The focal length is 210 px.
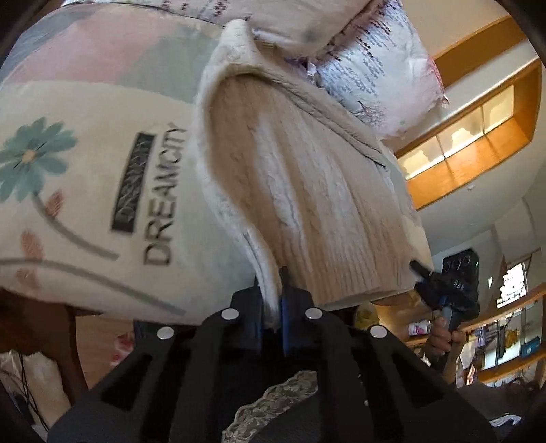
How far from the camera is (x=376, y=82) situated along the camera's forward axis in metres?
0.403

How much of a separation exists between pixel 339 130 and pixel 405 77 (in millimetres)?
365

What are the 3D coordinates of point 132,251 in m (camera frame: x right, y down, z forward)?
(-0.071, 0.014, 0.090)

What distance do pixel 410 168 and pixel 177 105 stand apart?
194.7cm

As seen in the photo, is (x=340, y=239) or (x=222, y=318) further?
(x=340, y=239)

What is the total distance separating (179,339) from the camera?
0.063 m

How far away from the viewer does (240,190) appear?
0.132 metres

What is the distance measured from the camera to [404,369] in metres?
0.047

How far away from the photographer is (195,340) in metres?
0.060

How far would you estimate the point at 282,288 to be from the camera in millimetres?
98

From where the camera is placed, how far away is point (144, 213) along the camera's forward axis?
10.1 cm

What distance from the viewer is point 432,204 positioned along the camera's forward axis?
60.70 inches

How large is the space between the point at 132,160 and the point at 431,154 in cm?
183.0

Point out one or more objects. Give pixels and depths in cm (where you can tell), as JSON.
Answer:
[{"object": "pillows", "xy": [372, 65], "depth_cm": 36.3}, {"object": "bed", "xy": [89, 191]}, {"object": "cream sweater", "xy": [307, 191], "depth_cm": 17.6}]

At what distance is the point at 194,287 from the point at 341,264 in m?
0.123

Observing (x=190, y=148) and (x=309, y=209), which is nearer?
(x=190, y=148)

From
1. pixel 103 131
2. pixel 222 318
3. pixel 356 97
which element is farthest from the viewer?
pixel 356 97

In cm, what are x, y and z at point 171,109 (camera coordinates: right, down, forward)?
(-8.3, -9.5, 13.9)
